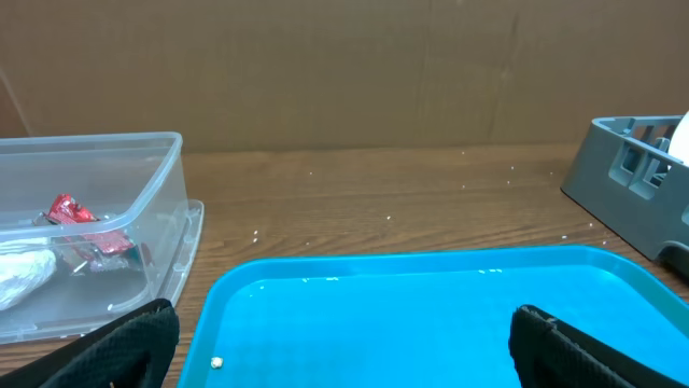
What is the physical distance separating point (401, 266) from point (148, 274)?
0.225 m

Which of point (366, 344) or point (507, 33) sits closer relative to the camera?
point (366, 344)

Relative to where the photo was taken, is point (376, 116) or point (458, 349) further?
point (376, 116)

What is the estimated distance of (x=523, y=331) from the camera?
8.9cm

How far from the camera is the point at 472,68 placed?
57.4 centimetres

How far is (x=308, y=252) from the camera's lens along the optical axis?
1.227ft

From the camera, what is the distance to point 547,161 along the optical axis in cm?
58.5

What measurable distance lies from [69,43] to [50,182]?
0.243m

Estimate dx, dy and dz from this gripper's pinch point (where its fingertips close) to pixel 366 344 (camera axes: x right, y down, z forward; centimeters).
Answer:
(1.8, 8.3, 17.7)

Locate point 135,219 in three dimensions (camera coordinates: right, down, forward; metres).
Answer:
(-0.148, 0.017, 0.245)

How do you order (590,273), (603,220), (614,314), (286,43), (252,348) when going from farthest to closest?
1. (286,43)
2. (603,220)
3. (590,273)
4. (614,314)
5. (252,348)

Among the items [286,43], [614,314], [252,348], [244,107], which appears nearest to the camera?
[252,348]

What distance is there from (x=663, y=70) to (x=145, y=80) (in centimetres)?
87.5

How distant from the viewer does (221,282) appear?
0.306m

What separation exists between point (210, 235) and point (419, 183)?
29.2 centimetres

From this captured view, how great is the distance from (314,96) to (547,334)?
21.14 inches

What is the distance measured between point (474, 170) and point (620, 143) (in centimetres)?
18.8

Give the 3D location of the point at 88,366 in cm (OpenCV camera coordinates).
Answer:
(-4.7, 3.2, 6.4)

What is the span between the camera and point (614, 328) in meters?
0.290

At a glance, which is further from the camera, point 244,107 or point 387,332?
point 244,107

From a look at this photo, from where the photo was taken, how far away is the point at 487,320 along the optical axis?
294mm

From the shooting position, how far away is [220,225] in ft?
1.356

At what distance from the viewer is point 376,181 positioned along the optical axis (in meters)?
0.513

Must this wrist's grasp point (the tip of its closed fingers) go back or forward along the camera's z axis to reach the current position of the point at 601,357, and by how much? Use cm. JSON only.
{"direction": "back", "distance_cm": 3.0}

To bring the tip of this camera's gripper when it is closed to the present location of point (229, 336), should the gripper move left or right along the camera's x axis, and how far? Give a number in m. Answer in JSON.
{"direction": "left", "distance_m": 0.091}

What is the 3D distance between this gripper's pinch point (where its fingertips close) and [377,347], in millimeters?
196

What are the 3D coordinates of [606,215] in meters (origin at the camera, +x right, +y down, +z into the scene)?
(0.322, 0.024, 0.425)
